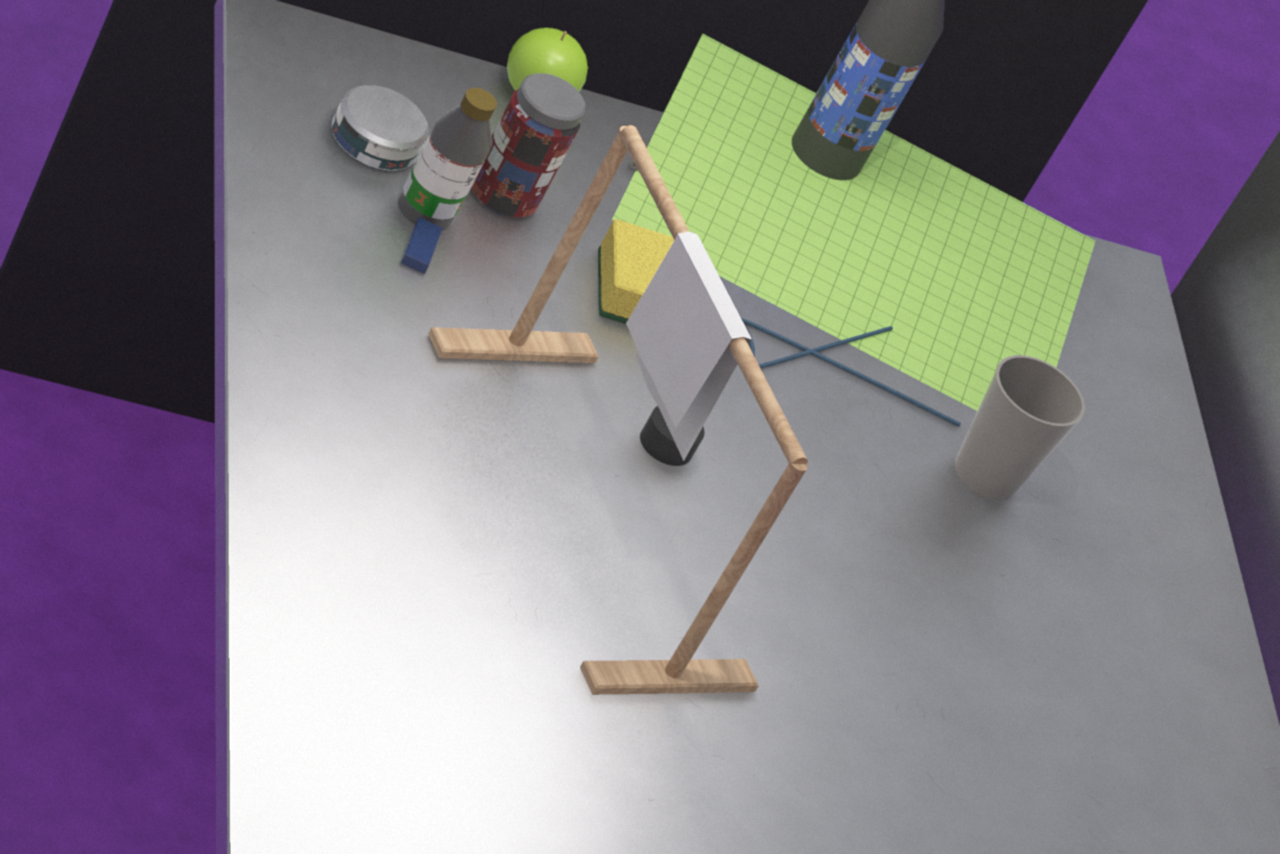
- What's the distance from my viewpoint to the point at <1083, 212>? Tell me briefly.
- I'd estimate 19.1 ft.
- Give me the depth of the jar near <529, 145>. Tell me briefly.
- 12.5 ft, roughly.
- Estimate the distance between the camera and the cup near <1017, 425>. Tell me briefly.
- Its depth is about 12.4 ft.
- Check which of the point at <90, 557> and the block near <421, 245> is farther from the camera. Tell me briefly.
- The point at <90, 557>, I'd say.
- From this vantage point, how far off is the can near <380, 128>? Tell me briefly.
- 12.5 ft or so.
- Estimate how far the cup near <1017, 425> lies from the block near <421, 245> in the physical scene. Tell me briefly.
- My estimate is 1.8 ft.
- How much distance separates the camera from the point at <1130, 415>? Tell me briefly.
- Looks like 13.2 ft.
